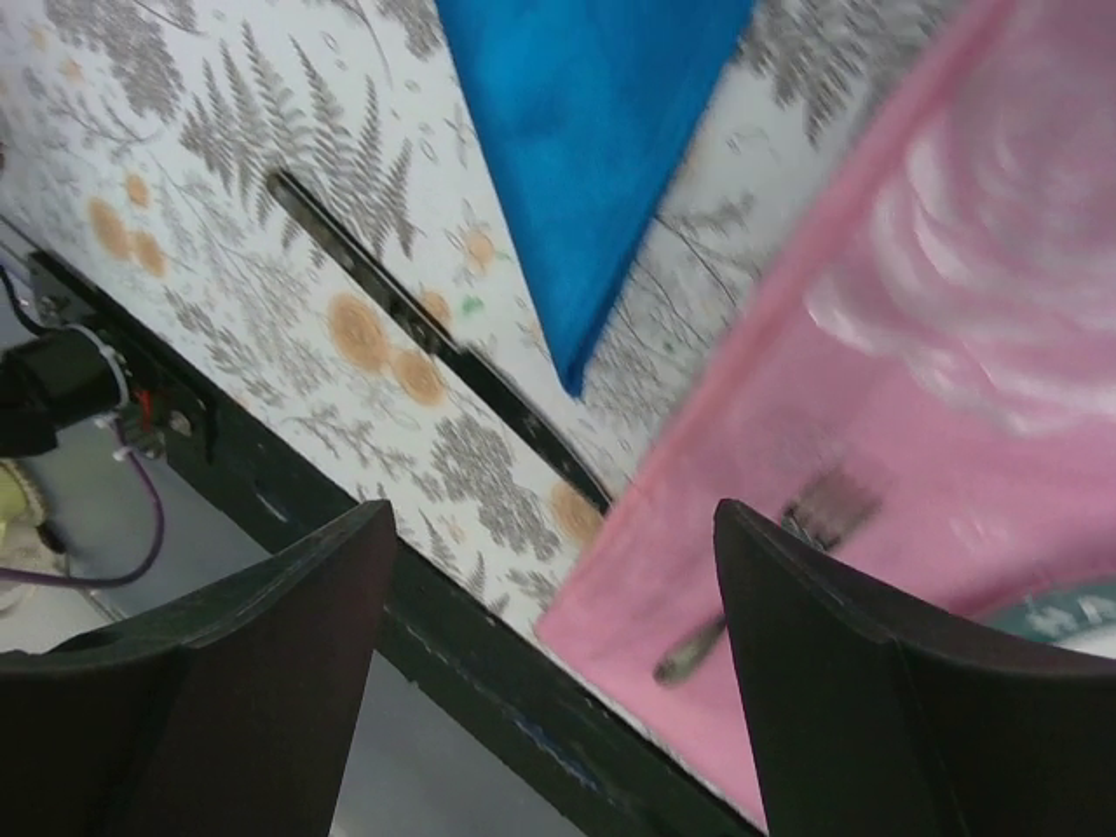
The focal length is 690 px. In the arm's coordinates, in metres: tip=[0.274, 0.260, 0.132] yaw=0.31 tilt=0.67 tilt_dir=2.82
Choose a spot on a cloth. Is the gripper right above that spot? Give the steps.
Cloth: at (586, 95)
Going straight down, the gripper lands at: (726, 356)
Error right in the image ≈ -0.059 m
Error up in the image ≈ 0.077 m
Image right, in the arm's axes = (cos(yaw), sin(yaw)) = (cos(0.31), sin(0.31)) = (0.952, 0.305)
Image up, in the arm's axes = (-sin(yaw), cos(yaw)) = (-0.305, 0.952)
Move = error right × image right + error up × image up = -0.059 × (0.952, 0.305) + 0.077 × (-0.305, 0.952) = (-0.080, 0.055) m
Goal = tip + move = (0.274, 0.260) + (-0.080, 0.055) = (0.194, 0.315) m
Length of the move = √((-0.080)² + 0.055²) = 0.097 m
Lined up (within 0.02 m)? 0.097 ≥ 0.02, so no
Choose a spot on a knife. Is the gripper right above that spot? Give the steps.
Knife: at (297, 199)
Going straight down, the gripper lands at: (726, 356)
Error right in the image ≈ -0.208 m
Error up in the image ≈ 0.031 m
Image right, in the arm's axes = (cos(yaw), sin(yaw)) = (cos(0.31), sin(0.31)) = (0.952, 0.305)
Image up, in the arm's axes = (-sin(yaw), cos(yaw)) = (-0.305, 0.952)
Move = error right × image right + error up × image up = -0.208 × (0.952, 0.305) + 0.031 × (-0.305, 0.952) = (-0.207, -0.034) m
Goal = tip + move = (0.274, 0.260) + (-0.207, -0.034) = (0.067, 0.226) m
Length of the move = √((-0.207)² + (-0.034)²) = 0.210 m
Lined up (within 0.02 m)? 0.210 ≥ 0.02, so no
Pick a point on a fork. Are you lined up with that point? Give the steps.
Fork: at (834, 504)
Going straight down, the gripper lands at: (726, 356)
Error right in the image ≈ 0.042 m
Error up in the image ≈ -0.048 m
Image right, in the arm's axes = (cos(yaw), sin(yaw)) = (cos(0.31), sin(0.31)) = (0.952, 0.305)
Image up, in the arm's axes = (-sin(yaw), cos(yaw)) = (-0.305, 0.952)
Move = error right × image right + error up × image up = 0.042 × (0.952, 0.305) + (-0.048) × (-0.305, 0.952) = (0.055, -0.033) m
Goal = tip + move = (0.274, 0.260) + (0.055, -0.033) = (0.329, 0.227) m
Length of the move = √(0.055² + (-0.033)²) = 0.064 m
Lined up (within 0.02 m)? 0.064 ≥ 0.02, so no
